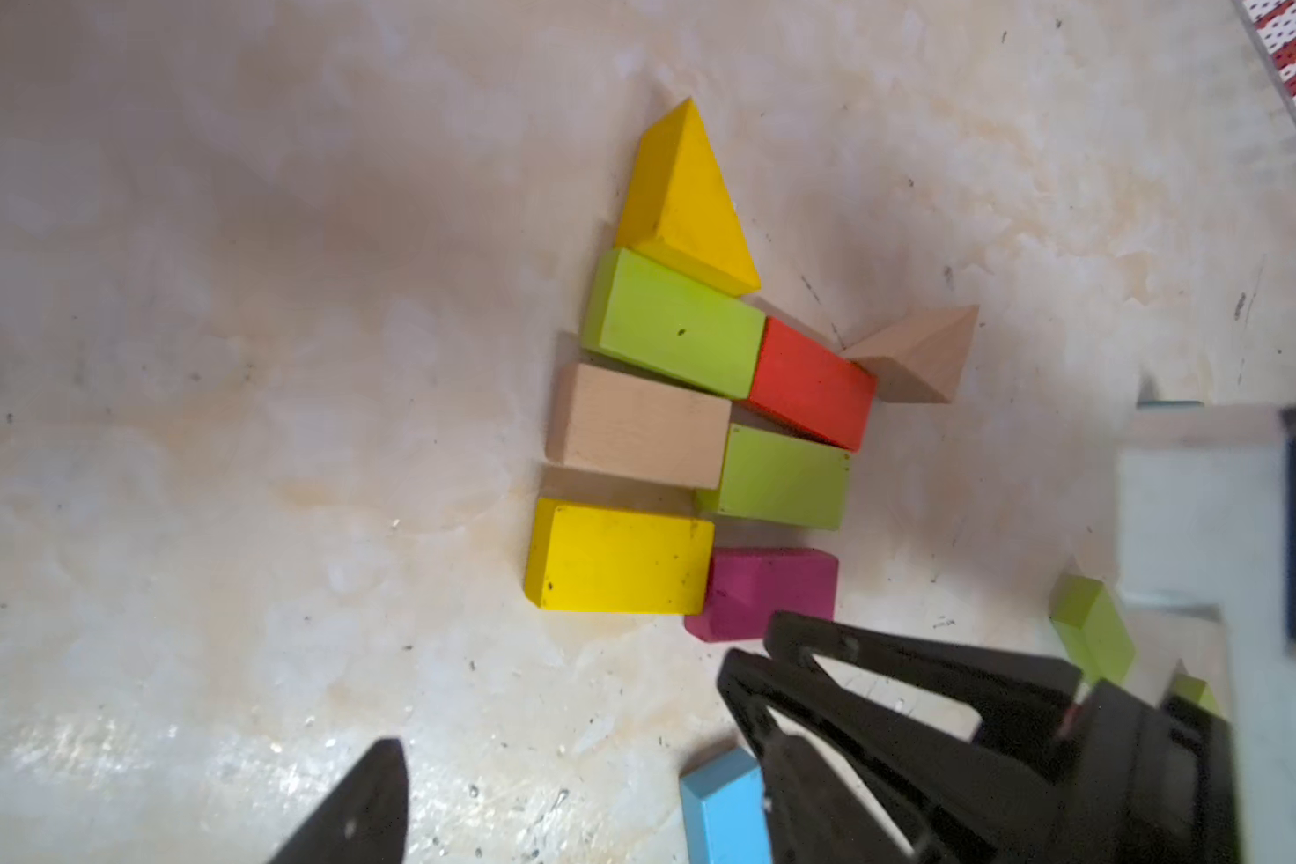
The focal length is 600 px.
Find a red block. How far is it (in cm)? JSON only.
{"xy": [815, 391], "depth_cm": 21.9}
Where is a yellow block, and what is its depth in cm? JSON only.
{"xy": [680, 226], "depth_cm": 17.3}
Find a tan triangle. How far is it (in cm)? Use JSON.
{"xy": [915, 355], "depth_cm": 22.0}
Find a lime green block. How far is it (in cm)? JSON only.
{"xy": [662, 321], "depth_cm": 18.8}
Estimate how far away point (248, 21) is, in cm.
14.8
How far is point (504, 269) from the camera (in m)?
0.18
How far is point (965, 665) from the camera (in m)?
0.16
